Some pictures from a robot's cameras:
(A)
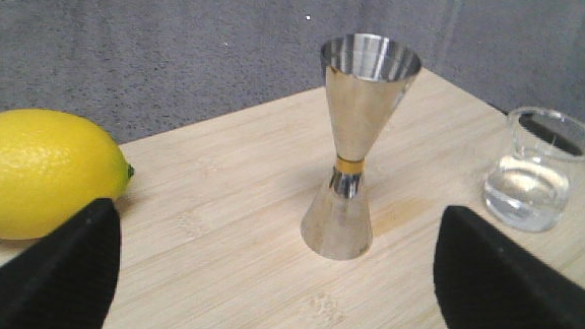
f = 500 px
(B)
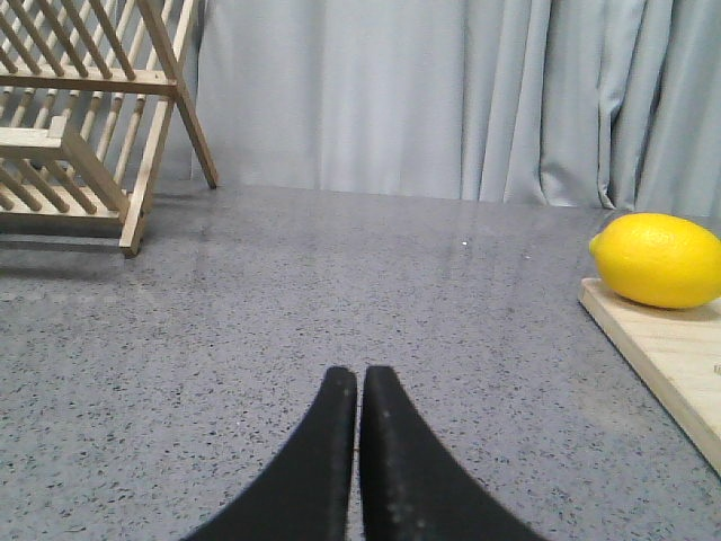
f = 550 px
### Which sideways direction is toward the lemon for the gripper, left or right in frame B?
Right.

